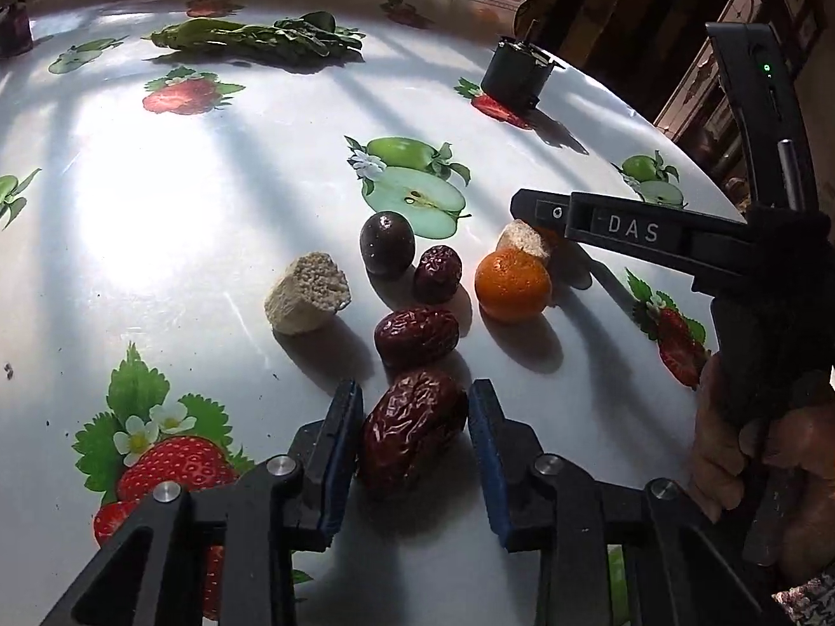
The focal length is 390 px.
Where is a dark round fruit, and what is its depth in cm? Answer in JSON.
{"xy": [387, 243], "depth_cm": 15.2}
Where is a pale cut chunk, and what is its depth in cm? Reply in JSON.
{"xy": [307, 293], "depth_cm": 12.1}
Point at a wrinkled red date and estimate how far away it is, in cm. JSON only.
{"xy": [411, 432], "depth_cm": 10.1}
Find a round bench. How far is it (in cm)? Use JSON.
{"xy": [163, 216], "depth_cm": 14.7}
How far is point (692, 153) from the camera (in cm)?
259.5
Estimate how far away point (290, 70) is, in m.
0.264
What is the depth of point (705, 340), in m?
0.214
